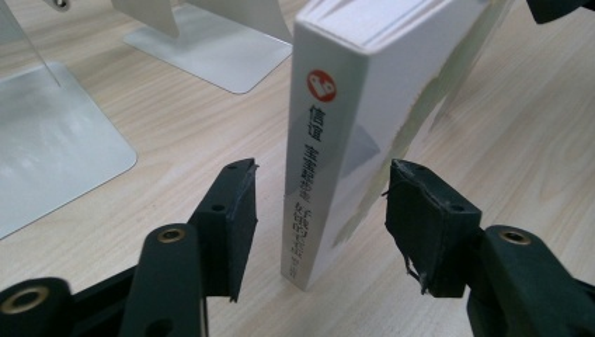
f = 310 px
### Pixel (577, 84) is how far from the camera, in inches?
10.7 inches.

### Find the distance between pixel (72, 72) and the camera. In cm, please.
23.7 centimeters.

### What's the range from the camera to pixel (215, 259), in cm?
7.6 centimeters.

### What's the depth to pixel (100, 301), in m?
0.063 meters.

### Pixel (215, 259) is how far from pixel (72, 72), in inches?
9.6 inches.

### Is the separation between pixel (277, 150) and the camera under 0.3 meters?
Yes.

